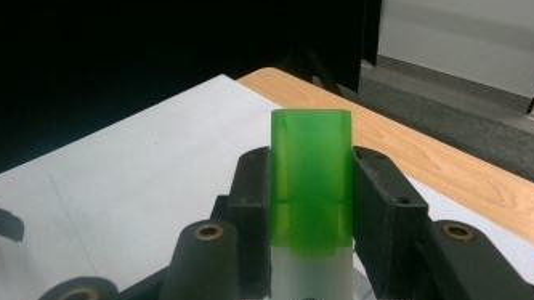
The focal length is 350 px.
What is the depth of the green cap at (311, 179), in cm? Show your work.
Physical span ≈ 3.5 cm
Endpoints: (311, 109), (311, 254)
Span in pixels = 254 − 109 = 145 px
Distance from the camera = focal length × physical span ÷ span in pixels = 350 × 3.5 ÷ 145 = 8.4 cm
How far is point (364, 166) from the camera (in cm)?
8.2
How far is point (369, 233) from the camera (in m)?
0.08
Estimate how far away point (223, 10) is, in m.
1.16
